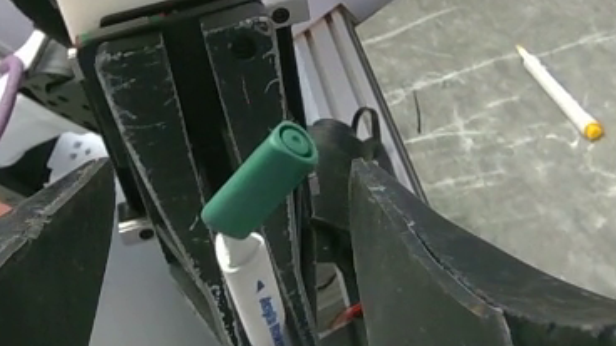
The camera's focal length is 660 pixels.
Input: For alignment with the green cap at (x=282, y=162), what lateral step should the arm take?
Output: The side offset from the fingertips to the green cap at (x=282, y=162) works out to 0.5in to the right.
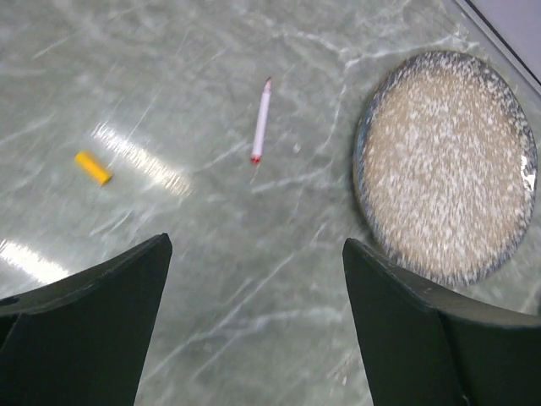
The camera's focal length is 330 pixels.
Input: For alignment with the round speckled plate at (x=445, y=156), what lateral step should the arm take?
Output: The side offset from the fingertips to the round speckled plate at (x=445, y=156) works out to 8.5in to the right.
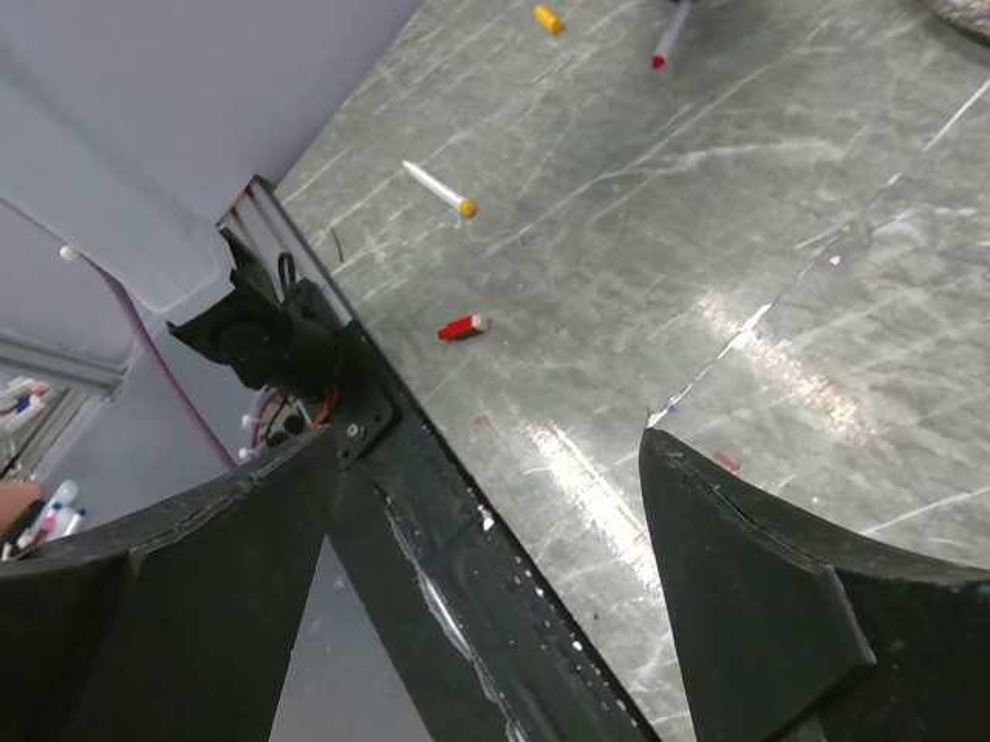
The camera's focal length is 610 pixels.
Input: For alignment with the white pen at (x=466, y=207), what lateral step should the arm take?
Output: The side offset from the fingertips to the white pen at (x=466, y=207) works out to 1.2in to the left.
